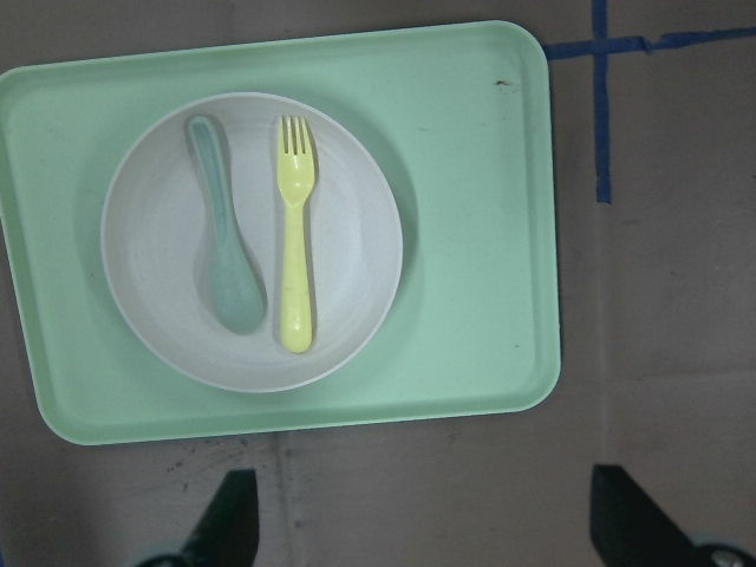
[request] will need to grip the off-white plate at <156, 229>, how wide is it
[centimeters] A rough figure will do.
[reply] 20 centimetres
